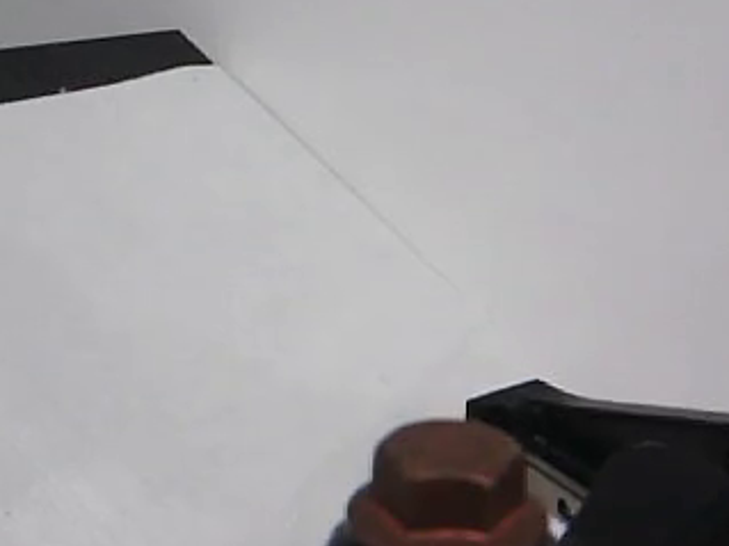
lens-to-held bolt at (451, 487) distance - 10 centimeters
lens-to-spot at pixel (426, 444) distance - 11 centimeters
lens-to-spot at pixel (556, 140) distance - 73 centimeters
